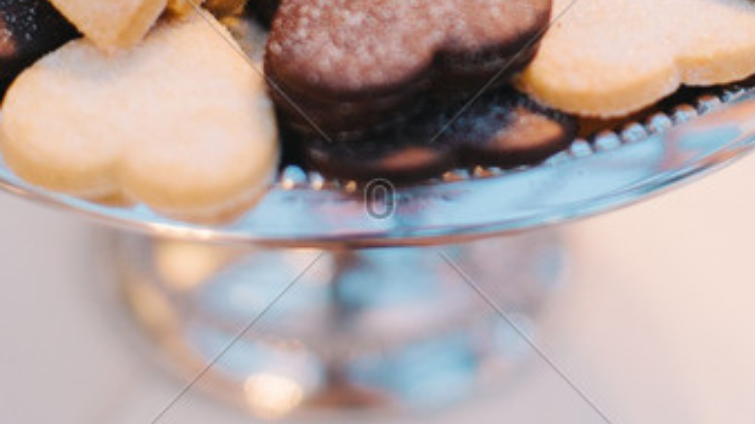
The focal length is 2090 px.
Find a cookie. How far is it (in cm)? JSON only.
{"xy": [400, 23], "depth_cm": 35.8}
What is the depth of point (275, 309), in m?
0.48
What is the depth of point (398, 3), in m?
0.36
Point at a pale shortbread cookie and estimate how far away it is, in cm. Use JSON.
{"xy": [644, 34], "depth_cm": 37.3}
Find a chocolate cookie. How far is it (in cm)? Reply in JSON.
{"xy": [441, 141], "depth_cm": 35.6}
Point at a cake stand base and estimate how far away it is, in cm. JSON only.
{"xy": [338, 315], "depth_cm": 47.8}
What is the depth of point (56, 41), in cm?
37.5
